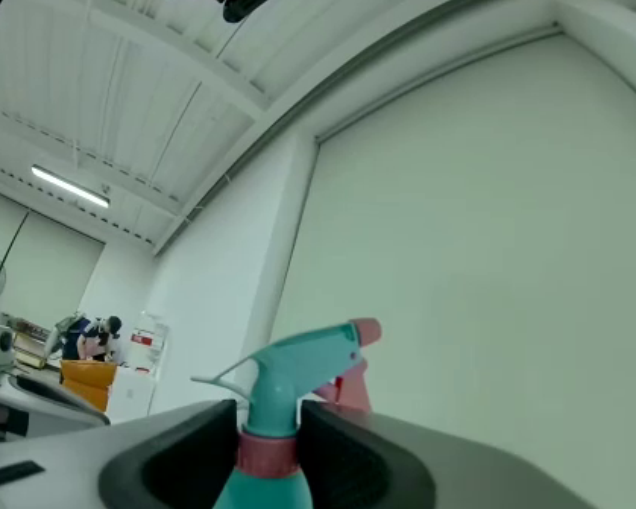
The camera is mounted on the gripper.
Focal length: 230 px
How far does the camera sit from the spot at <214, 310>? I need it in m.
1.018 m
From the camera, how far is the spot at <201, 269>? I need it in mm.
1458 mm
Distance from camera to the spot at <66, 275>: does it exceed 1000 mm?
yep
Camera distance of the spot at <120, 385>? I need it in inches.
38.2 in
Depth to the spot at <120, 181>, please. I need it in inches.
81.1 in
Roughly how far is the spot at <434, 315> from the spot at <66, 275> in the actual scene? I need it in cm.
475.8 cm
